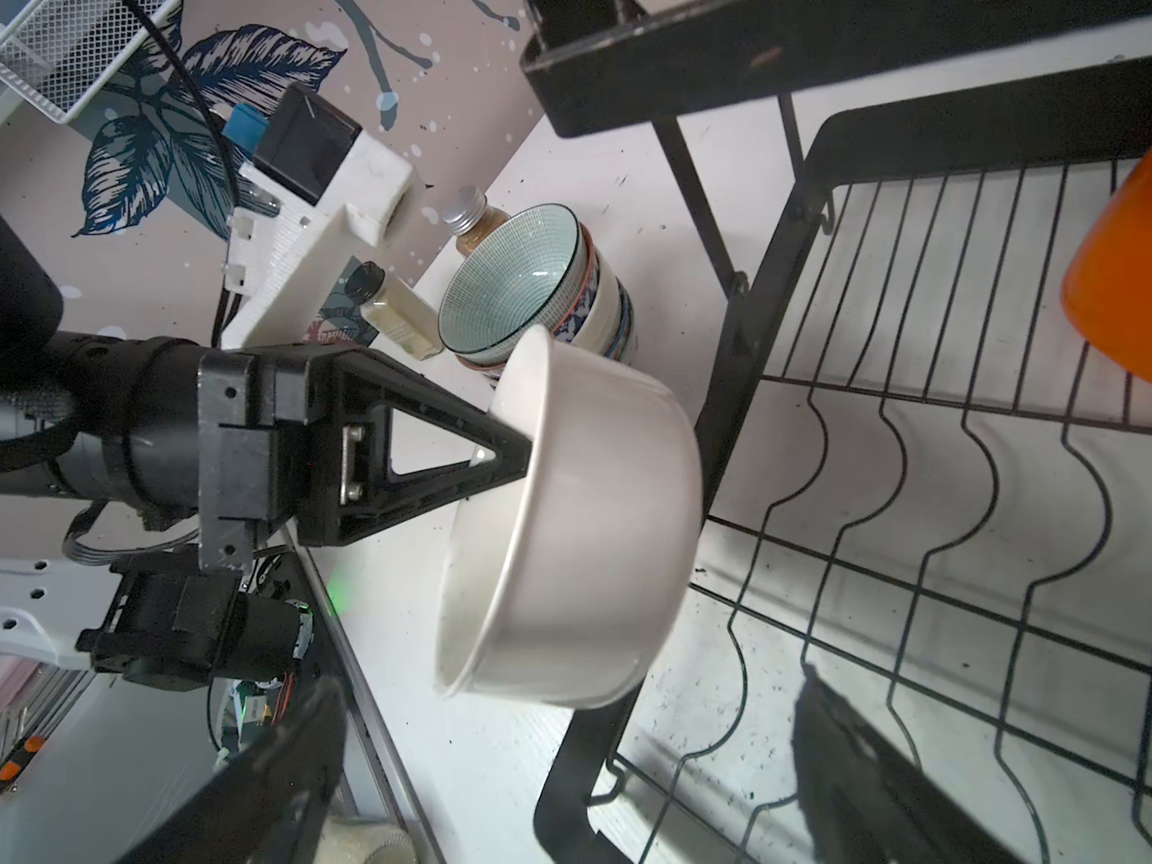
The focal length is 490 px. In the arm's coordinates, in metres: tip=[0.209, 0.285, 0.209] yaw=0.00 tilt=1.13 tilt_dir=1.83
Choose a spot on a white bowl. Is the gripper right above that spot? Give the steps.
White bowl: at (570, 547)
Going straight down, the gripper lands at: (761, 746)
Error right in the image: about -0.005 m
Error up in the image: about 0.034 m
Image right, in the arm's axes = (cos(yaw), sin(yaw)) = (cos(0.00), sin(0.00)) = (1.000, 0.000)
Image up, in the arm's axes = (-sin(yaw), cos(yaw)) = (0.000, 1.000)
Move = error right * image right + error up * image up = -0.005 * (1.000, 0.000) + 0.034 * (0.000, 1.000) = (-0.005, 0.034) m
New position = tip + move = (0.209, 0.285) + (-0.005, 0.034) = (0.204, 0.319) m
Length of the move = sqrt((-0.005)^2 + 0.034^2) = 0.034 m
Lined up (within 0.02 m)? 0.034 >= 0.02, so no
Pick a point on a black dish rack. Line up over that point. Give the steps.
Black dish rack: at (1055, 133)
Going straight down, the gripper lands at: (761, 746)
Error right in the image: about 0.212 m
Error up in the image: about 0.244 m
Image right, in the arm's axes = (cos(yaw), sin(yaw)) = (cos(0.00), sin(0.00)) = (1.000, 0.000)
Image up, in the arm's axes = (-sin(yaw), cos(yaw)) = (0.000, 1.000)
Move = error right * image right + error up * image up = 0.212 * (1.000, 0.000) + 0.244 * (0.000, 1.000) = (0.212, 0.244) m
New position = tip + move = (0.209, 0.285) + (0.212, 0.244) = (0.421, 0.529) m
Length of the move = sqrt(0.212^2 + 0.244^2) = 0.323 m
Lined up before the move (within 0.02 m)? 0.323 >= 0.02, so no
